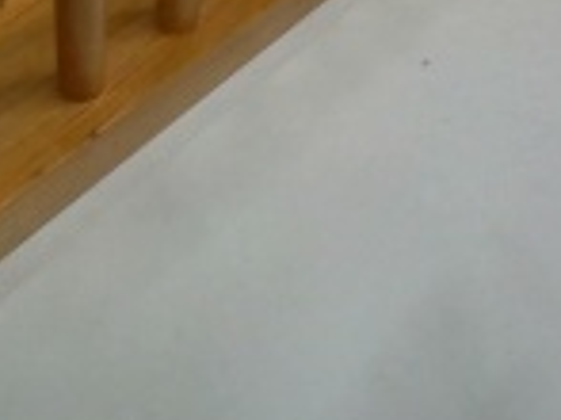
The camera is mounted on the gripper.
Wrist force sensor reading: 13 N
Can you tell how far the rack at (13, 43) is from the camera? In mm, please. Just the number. 172
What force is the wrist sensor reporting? 13 N
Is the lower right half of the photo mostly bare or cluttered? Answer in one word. Bare
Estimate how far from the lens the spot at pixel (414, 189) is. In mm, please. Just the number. 183
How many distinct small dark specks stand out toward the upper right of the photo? Just one
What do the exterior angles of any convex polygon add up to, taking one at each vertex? They add up to 360 degrees.
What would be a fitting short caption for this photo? Wooden object with pegs on a white surface
